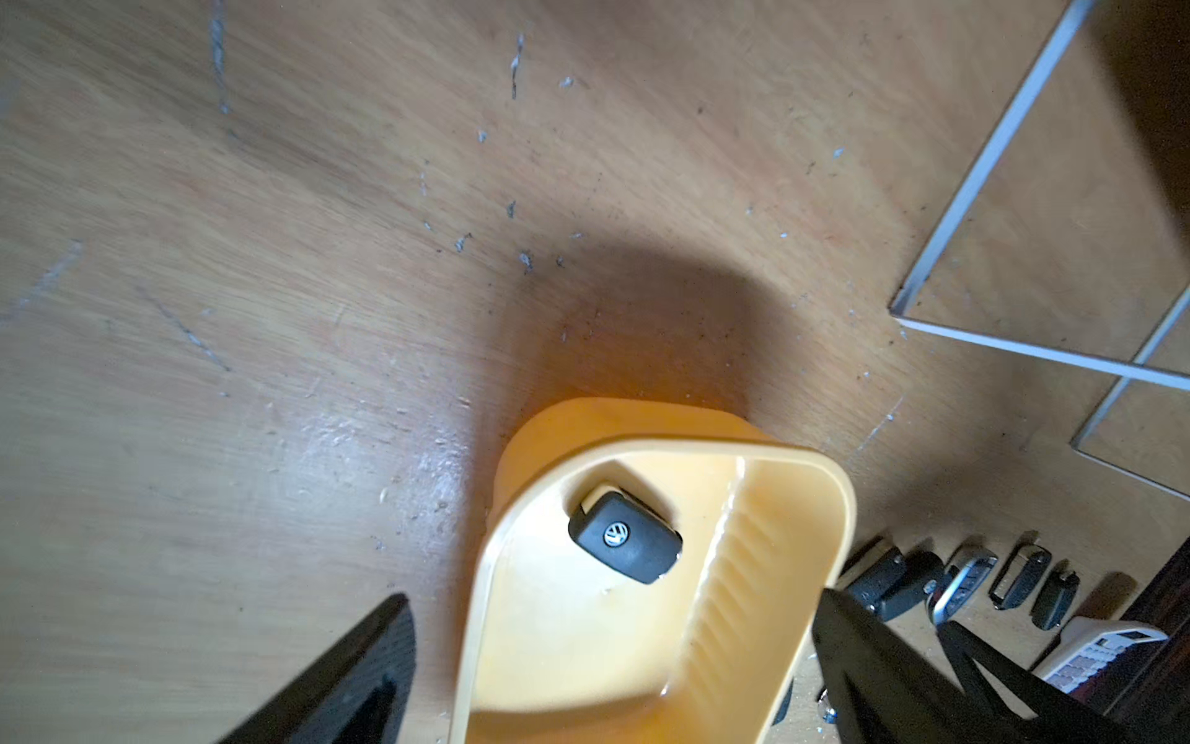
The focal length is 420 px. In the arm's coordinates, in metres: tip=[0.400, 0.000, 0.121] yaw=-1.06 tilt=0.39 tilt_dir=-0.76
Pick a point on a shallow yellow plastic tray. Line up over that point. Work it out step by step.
Shallow yellow plastic tray: at (597, 657)
Where the gripper would land: (523, 409)
Error right in the image ≈ 0.034 m
Error up in the image ≈ -0.169 m
Image right, in the arm's axes = (cos(yaw), sin(yaw)) = (cos(-1.06), sin(-1.06)) = (0.489, -0.872)
Image up, in the arm's axes = (-sin(yaw), cos(yaw)) = (0.872, 0.489)
Move = error right · image right + error up · image up = 0.034 · (0.489, -0.872) + (-0.169) · (0.872, 0.489) = (-0.131, -0.112) m
Target = tip + move = (0.400, 0.000) + (-0.131, -0.112) = (0.269, -0.112) m
Length of the move = √((-0.131)² + (-0.112)²) = 0.172 m
Lined up already (within 0.02 m)? 0.172 ≥ 0.02, so no
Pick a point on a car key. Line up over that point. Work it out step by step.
Car key: at (617, 528)
Where the gripper would land: (523, 409)
Error right in the image ≈ 0.038 m
Error up in the image ≈ -0.058 m
Image right, in the arm's axes = (cos(yaw), sin(yaw)) = (cos(-1.06), sin(-1.06)) = (0.489, -0.872)
Image up, in the arm's axes = (-sin(yaw), cos(yaw)) = (0.872, 0.489)
Move = error right · image right + error up · image up = 0.038 · (0.489, -0.872) + (-0.058) · (0.872, 0.489) = (-0.032, -0.061) m
Target = tip + move = (0.400, 0.000) + (-0.032, -0.061) = (0.368, -0.061) m
Length of the move = √((-0.032)² + (-0.061)²) = 0.069 m
Lined up already (within 0.02 m)? 0.069 ≥ 0.02, so no
